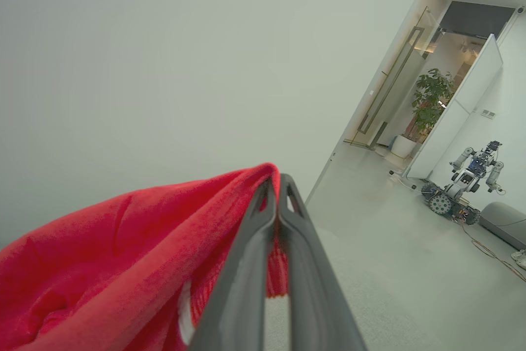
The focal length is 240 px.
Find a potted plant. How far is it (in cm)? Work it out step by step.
Pixel: (435, 84)
Edges: (410, 153), (440, 72)
Size in pixels = √((440 - 410)² + (153 - 72)²) = 86 px
Physical size ≈ 123.9 cm
Distance from the camera = focal length × physical size / size in pixels = 240 × 123.9 / 86 = 345.8 cm
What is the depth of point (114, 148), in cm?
51.7
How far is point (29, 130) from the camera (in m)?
0.423
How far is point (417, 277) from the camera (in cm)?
137.5
